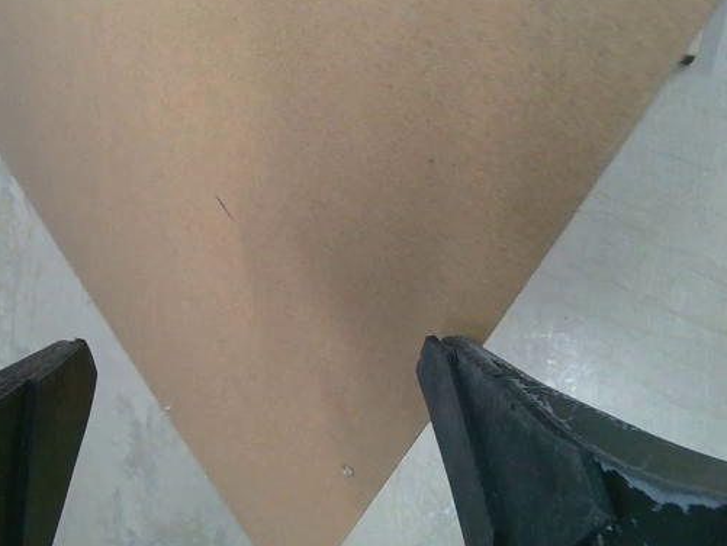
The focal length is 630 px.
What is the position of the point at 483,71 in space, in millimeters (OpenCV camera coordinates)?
(26, -44, 139)

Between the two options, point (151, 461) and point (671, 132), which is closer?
point (671, 132)

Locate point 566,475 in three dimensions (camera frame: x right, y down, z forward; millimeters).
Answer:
(27, 27, 87)

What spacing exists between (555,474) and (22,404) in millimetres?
89

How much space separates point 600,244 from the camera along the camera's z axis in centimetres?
37.4

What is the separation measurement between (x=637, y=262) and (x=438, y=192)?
25.2cm

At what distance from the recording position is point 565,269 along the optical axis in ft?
1.252

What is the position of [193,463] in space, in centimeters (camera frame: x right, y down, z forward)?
(-13.5, 15.0, 48.4)

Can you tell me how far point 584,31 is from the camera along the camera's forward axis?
0.410 feet

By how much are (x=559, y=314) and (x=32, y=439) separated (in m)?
0.327

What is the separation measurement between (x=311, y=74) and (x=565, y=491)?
0.122 m

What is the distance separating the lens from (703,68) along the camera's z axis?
350mm

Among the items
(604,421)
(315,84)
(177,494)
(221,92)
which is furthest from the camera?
(177,494)

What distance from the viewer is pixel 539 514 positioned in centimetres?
9.6

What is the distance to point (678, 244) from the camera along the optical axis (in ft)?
1.187

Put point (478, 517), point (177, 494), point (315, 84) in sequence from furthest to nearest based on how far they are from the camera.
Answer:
1. point (177, 494)
2. point (315, 84)
3. point (478, 517)

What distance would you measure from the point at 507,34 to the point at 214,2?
3.70 inches

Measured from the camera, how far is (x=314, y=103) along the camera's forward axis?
0.170 meters

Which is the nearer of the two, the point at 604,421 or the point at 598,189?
the point at 604,421

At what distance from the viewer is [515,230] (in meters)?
0.147

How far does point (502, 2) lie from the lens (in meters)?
0.131

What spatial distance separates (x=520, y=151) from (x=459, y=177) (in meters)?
0.016
